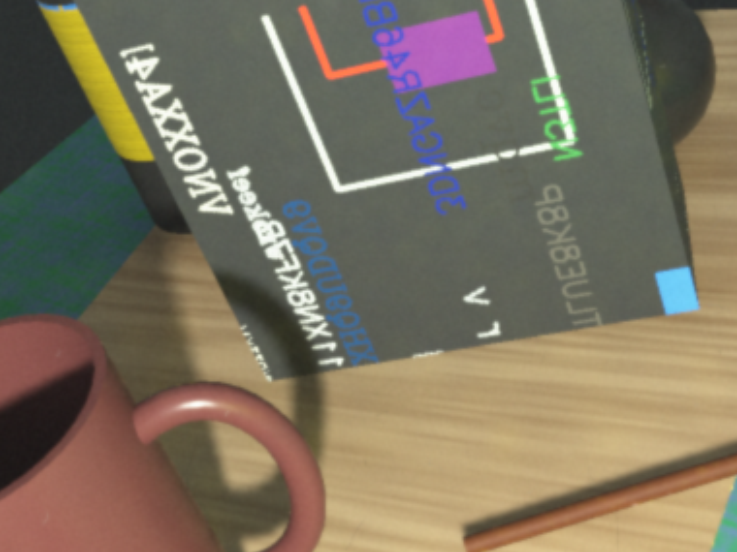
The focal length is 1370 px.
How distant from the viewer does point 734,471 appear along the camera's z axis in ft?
1.284

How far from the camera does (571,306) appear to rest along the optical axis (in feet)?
1.491

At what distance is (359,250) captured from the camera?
448 millimetres

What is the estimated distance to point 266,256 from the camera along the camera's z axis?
45.4cm

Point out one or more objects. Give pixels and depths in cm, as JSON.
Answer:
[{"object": "mug", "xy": [74, 543], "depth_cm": 33.1}]

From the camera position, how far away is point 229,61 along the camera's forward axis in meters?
0.406

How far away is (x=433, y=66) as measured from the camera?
400 mm
